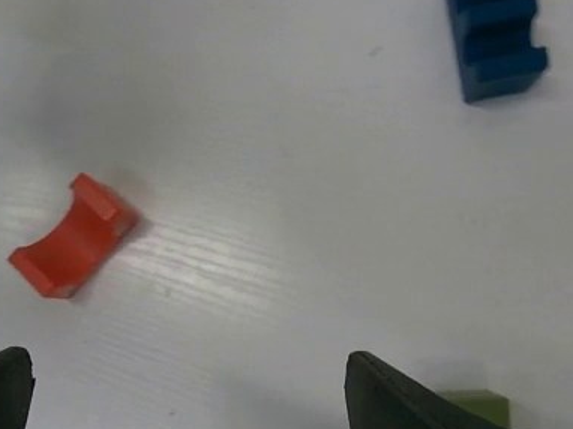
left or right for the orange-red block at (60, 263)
Left, I think.
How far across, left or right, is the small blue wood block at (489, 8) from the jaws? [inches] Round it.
Approximately 5 inches to the right.
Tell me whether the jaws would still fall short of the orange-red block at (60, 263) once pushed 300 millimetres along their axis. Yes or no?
no
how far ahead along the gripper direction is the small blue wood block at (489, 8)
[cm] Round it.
18 centimetres along the approach axis.
